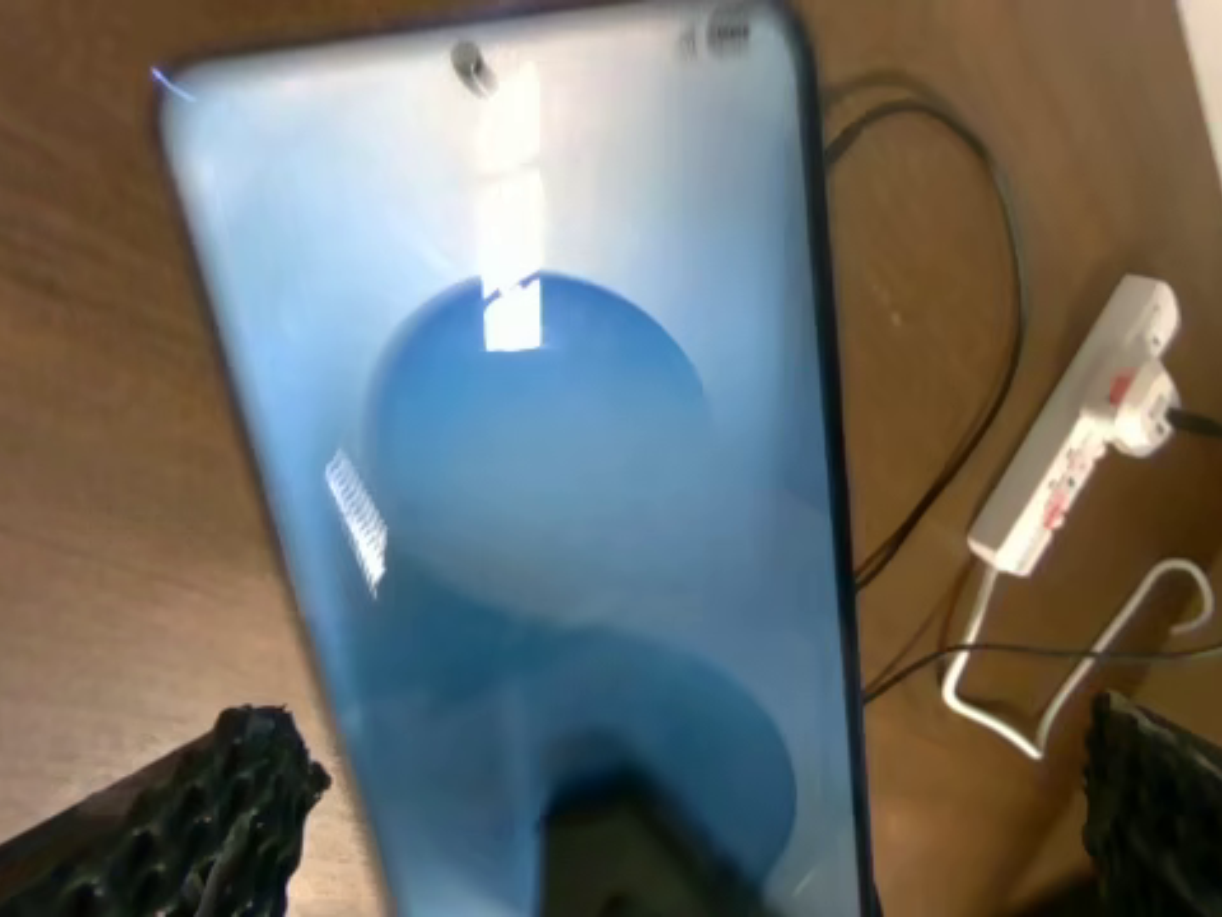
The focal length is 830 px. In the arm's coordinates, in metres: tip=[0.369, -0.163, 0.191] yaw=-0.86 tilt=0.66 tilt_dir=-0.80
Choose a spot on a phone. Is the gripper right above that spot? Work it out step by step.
Phone: pixel (507, 207)
Spot straight below the gripper: (611, 670)
Error right in the picture ≈ -0.005 m
Error up in the picture ≈ 0.057 m
Picture right, in the arm's axes = (cos(yaw), sin(yaw)) = (cos(-0.86), sin(-0.86)) = (0.652, -0.758)
Picture up, in the arm's axes = (-sin(yaw), cos(yaw)) = (0.758, 0.652)
Move = error right · picture right + error up · picture up = -0.005 · (0.652, -0.758) + 0.057 · (0.758, 0.652) = (0.040, 0.041) m
Target = tip + move = (0.369, -0.163) + (0.040, 0.041) = (0.409, -0.122) m
Length of the move = √(0.040² + 0.041²) = 0.057 m
Lined up (within 0.02 m)? 0.057 ≥ 0.02, so no
